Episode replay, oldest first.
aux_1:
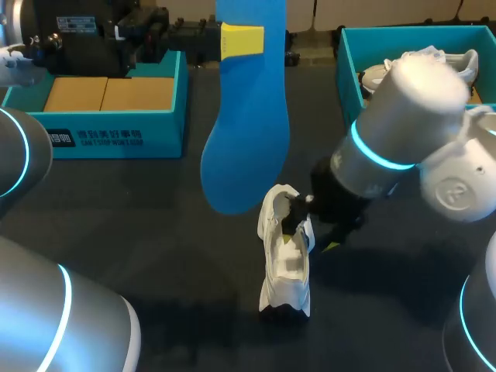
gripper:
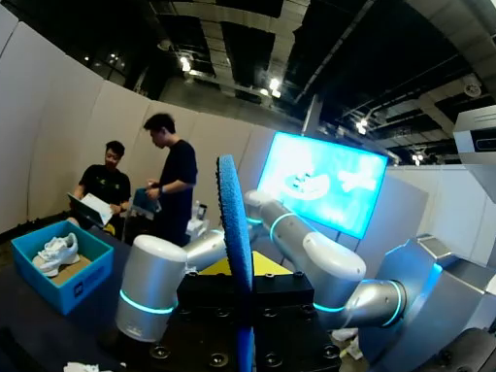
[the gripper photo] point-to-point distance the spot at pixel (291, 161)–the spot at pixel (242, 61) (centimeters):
457
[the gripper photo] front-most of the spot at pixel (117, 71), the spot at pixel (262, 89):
spot at pixel (117, 71)
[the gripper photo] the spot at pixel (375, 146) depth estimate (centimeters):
620
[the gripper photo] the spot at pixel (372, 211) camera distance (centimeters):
132
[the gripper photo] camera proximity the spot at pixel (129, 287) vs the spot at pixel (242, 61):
spot at pixel (129, 287)
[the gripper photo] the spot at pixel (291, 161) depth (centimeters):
177
